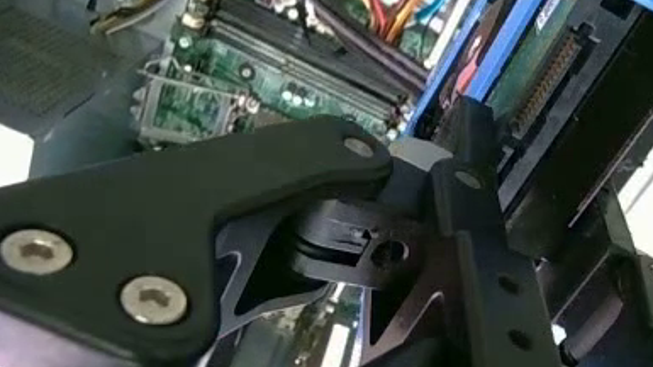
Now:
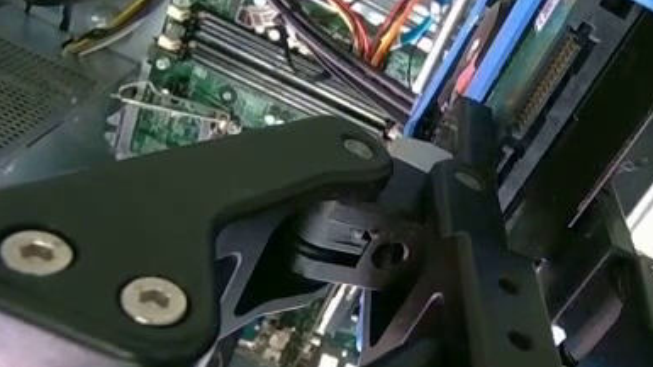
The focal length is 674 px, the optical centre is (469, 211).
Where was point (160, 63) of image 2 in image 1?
[183, 41]
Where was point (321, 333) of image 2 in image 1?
[335, 301]
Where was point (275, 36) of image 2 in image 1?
[294, 15]
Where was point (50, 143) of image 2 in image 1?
[82, 114]
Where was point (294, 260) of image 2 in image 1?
on the gripper
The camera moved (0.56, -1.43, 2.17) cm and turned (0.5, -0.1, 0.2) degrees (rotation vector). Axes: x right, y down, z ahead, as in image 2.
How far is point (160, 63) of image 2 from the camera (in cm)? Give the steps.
Same point in image 1: (183, 41)
Lens distortion: small
With the camera's turn undone = (183, 41) rotated by (-0.5, 0.1, -0.2) degrees = (184, 48)
Disparity in x = 184 - 160 = 24 px
Pixels from centre = 184 - 469 = -285 px
Depth = (focal length * move right - pixels from centre * move ahead) / disparity = (674 * 0.56 - (-285) * 2.17) / 24 = (377.44 - (-618.45)) / 24 = 995.89 / 24 = 41.5 cm
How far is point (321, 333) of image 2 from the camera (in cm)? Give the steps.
Same point in image 1: (335, 301)
Lens distortion: small
With the camera's turn undone = (335, 301) rotated by (-0.5, 0.1, -0.2) degrees = (336, 307)
Disparity in y = 307 - 333 = -26 px
Pixels from centre = 307 - 211 = 96 px
Depth = (focal length * move down - pixels from centre * move ahead) / disparity = (674 * (-1.43) - 96 * 2.17) / (-26) = (-963.82 - 208.32) / (-26) = -1172.14 / (-26) = 45.1 cm
